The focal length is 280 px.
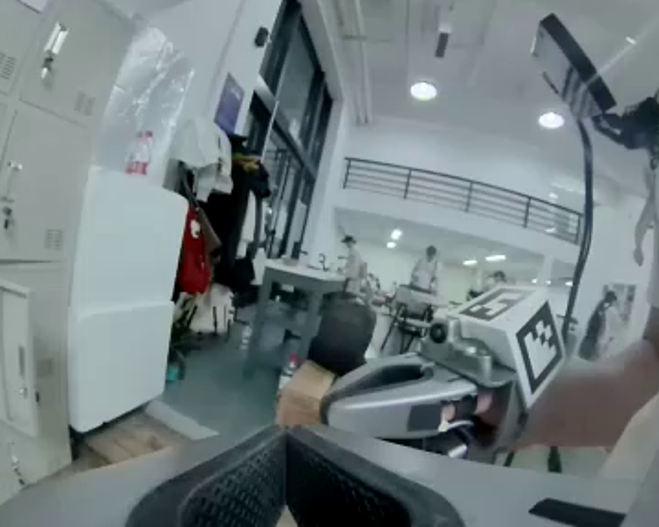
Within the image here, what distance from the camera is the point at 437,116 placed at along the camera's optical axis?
5782 millimetres

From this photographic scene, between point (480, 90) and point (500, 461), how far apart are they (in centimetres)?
626.9

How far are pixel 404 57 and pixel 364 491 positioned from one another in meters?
5.830

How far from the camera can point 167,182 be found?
55.30 inches

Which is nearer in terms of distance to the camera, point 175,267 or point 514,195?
point 175,267

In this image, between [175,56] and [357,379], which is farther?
[175,56]

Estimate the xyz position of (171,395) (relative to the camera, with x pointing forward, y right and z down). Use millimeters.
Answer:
(1198, -810, 693)

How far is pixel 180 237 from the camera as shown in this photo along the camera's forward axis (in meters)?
1.166

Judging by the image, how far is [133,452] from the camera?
0.807 meters

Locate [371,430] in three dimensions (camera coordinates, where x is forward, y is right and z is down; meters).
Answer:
(0.157, 0.029, 0.103)

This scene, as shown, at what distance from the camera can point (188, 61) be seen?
110.4cm

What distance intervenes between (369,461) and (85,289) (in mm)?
1076

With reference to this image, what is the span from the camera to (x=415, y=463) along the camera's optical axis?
69 mm

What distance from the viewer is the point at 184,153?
4.580 feet

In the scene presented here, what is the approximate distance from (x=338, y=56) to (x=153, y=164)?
470.3 centimetres

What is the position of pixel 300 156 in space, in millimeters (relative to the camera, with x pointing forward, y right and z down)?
(4395, -439, -1736)

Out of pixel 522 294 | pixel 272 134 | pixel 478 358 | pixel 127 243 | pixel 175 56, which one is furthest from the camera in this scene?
pixel 272 134

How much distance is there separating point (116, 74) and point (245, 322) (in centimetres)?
192.5

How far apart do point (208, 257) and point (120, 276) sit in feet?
2.252

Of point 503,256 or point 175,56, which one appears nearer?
point 175,56

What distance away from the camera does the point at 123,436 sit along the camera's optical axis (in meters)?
0.866

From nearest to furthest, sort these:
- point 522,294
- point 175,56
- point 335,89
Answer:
point 522,294, point 175,56, point 335,89

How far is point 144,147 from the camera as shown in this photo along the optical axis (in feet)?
3.151
